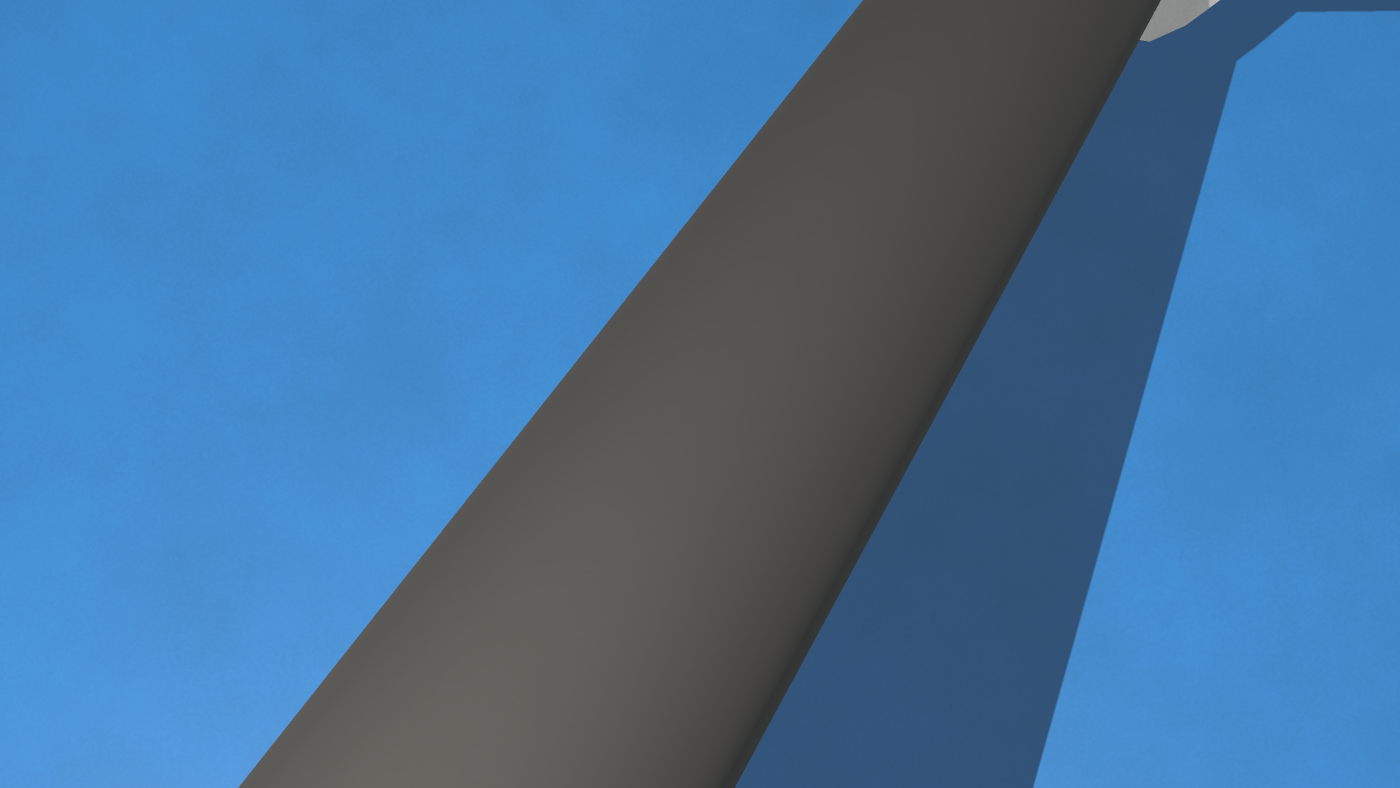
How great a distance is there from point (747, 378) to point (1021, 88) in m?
0.107

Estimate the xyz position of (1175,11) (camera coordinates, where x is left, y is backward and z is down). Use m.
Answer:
(-0.095, -0.563, -0.077)

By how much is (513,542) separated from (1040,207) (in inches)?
5.80

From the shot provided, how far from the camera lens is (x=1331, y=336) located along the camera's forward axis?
2.073 ft

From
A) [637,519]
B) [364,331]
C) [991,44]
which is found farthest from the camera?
[364,331]

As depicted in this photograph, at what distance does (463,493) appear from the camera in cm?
61.4

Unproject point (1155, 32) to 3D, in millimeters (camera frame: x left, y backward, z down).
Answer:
(-91, -565, -73)

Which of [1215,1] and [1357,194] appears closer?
[1215,1]

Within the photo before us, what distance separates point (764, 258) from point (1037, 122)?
81mm

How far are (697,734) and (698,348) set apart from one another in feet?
0.193

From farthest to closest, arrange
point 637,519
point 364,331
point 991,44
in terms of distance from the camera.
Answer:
point 364,331 → point 991,44 → point 637,519

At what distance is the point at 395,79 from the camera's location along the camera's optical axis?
655mm

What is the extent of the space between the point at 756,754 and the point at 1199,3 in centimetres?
18.0

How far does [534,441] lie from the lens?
1.041ft

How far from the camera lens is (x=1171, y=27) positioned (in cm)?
56.9

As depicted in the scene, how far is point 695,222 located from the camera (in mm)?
372

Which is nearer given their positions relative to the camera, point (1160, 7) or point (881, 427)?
point (881, 427)

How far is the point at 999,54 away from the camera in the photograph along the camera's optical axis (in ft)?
1.365

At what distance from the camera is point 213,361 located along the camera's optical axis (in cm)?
62.6

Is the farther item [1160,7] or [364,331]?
[364,331]

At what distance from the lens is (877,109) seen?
1.279 feet

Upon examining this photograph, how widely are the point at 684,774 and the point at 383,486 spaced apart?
0.341m

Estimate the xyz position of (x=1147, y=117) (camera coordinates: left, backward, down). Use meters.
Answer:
(-0.104, -0.654, -0.064)
